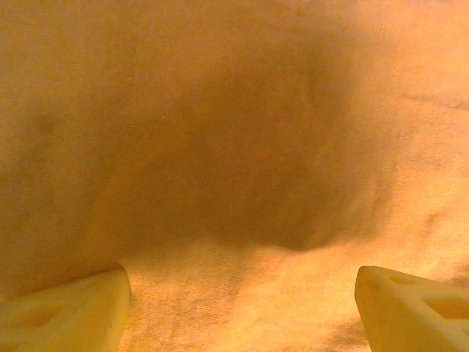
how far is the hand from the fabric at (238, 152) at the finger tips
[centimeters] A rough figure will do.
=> 4 cm.
